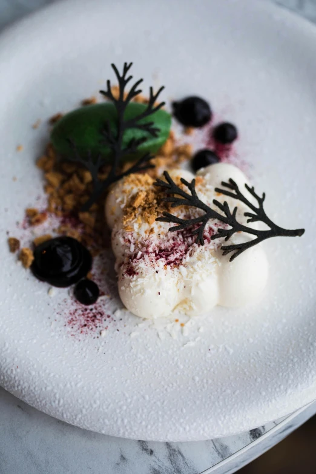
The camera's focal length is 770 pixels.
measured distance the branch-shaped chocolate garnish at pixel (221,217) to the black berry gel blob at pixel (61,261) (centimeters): 8
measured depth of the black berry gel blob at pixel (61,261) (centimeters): 37
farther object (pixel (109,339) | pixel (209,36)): pixel (209,36)
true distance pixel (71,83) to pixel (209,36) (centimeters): 8
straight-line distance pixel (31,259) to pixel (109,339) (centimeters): 6
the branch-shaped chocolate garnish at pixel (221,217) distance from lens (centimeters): 35
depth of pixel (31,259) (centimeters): 38
